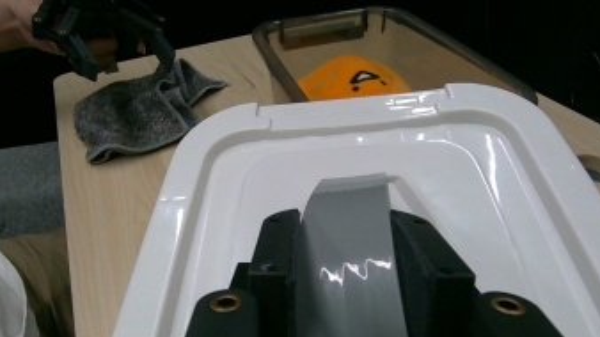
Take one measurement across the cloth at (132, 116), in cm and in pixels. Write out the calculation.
Real size ≈ 20.8 cm
Edge pixels: (78, 136), (225, 83)
Size in the image = √((225 - 78)² + (136 - 83)²) = 156 px
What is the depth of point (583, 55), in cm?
147.4
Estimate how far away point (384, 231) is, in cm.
8.8
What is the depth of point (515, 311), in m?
0.067
